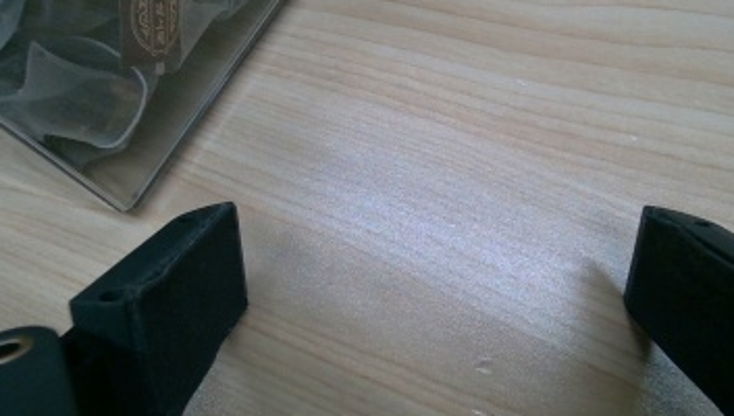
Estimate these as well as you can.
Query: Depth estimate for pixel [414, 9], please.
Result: About 14.0cm.
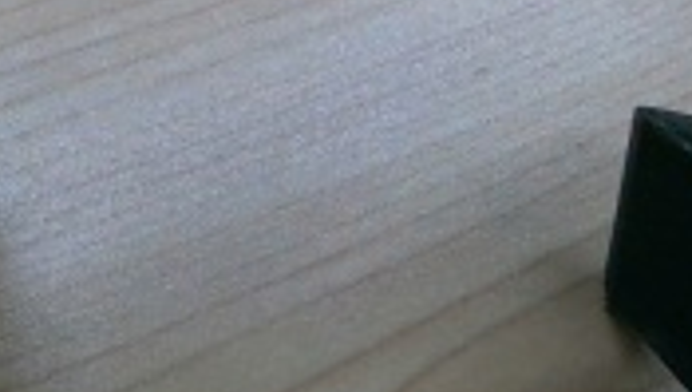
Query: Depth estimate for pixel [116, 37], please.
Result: About 11.3cm.
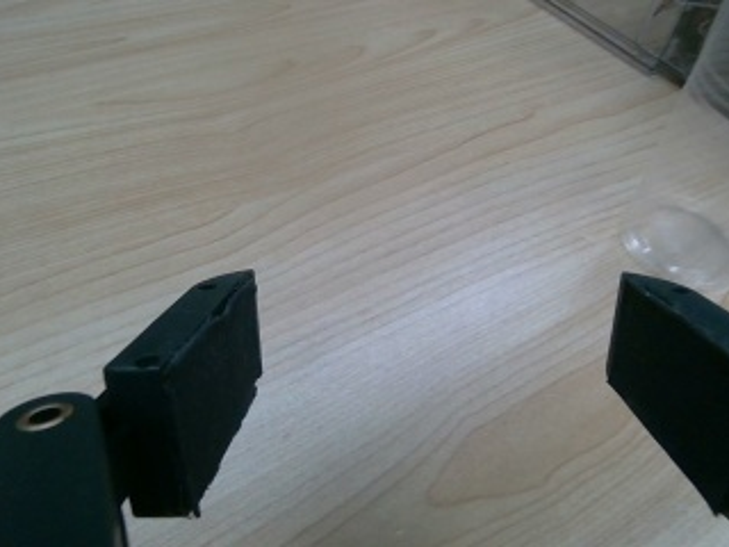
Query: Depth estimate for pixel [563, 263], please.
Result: About 18.9cm.
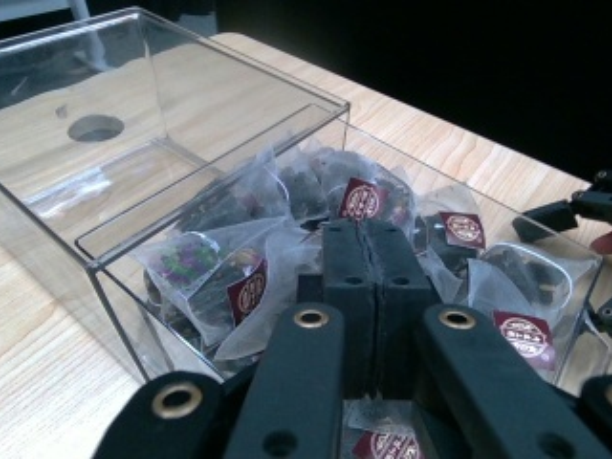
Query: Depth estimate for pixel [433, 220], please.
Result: About 19.7cm.
